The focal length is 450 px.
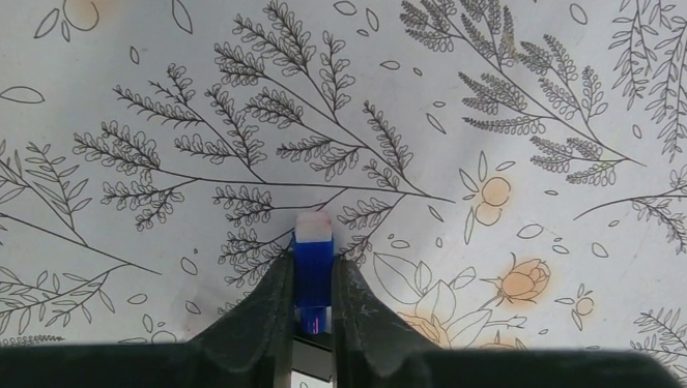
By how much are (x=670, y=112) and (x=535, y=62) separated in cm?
5.6

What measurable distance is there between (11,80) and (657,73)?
20.2 centimetres

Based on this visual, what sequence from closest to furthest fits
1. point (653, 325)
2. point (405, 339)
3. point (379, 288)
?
point (405, 339) → point (379, 288) → point (653, 325)

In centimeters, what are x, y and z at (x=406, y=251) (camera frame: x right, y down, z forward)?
(2.2, 2.0, 15.6)

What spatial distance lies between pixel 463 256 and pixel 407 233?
0.076ft

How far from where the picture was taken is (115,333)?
0.475 feet

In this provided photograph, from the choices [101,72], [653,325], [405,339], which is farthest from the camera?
[653,325]

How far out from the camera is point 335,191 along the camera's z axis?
0.146 meters

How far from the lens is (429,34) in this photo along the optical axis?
13.9cm

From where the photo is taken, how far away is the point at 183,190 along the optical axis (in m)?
0.137

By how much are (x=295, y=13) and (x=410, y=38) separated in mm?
35

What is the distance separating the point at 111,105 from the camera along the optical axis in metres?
0.128

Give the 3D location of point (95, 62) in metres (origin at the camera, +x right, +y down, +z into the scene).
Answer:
(-0.070, -0.037, 0.125)

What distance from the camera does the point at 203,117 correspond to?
0.133 metres

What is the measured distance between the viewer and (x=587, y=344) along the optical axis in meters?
0.179

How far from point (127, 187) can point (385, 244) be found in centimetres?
8.5

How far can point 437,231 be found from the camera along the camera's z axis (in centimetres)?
15.6

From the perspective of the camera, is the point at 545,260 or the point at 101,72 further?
the point at 545,260

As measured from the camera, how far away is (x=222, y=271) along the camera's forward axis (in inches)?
5.75

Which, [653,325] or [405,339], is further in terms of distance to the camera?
[653,325]

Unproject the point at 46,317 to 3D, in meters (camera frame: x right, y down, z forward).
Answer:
(-0.098, 0.040, 0.139)

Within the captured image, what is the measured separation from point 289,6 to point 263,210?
0.062 meters
